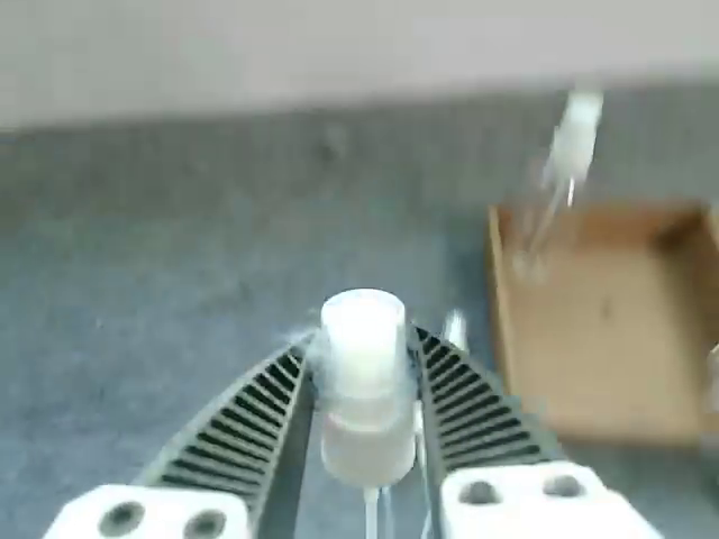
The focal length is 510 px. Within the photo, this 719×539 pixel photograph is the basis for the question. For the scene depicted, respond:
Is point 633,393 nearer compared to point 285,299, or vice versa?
point 633,393

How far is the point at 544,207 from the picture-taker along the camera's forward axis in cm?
30.9

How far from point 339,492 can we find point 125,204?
0.294m

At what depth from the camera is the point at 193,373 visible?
1.147 ft

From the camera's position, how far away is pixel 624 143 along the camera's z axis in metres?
0.433

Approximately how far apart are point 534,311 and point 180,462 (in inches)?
12.38

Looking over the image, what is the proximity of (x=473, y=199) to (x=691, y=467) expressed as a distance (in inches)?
9.14

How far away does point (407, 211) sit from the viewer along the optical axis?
411 millimetres

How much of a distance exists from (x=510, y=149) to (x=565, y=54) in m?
0.103

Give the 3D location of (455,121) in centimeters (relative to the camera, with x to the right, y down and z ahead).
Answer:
(8.8, -13.1, 45.8)

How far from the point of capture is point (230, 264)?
395mm

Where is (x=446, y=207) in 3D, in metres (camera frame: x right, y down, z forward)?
(0.072, -0.049, 0.411)

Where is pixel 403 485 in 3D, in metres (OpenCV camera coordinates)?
(0.028, 0.131, 0.306)

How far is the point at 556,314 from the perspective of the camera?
357 millimetres

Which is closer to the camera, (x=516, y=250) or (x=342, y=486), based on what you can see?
(x=342, y=486)

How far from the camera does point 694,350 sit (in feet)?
1.109

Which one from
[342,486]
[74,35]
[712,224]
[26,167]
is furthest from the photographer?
[26,167]

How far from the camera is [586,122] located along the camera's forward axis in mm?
258

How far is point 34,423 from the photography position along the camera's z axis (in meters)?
0.337

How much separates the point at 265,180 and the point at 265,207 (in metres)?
0.029

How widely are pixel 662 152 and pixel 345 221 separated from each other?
27.1 cm

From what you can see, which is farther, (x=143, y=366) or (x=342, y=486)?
(x=143, y=366)

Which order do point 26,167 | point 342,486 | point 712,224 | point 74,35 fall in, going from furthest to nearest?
1. point 26,167
2. point 74,35
3. point 712,224
4. point 342,486
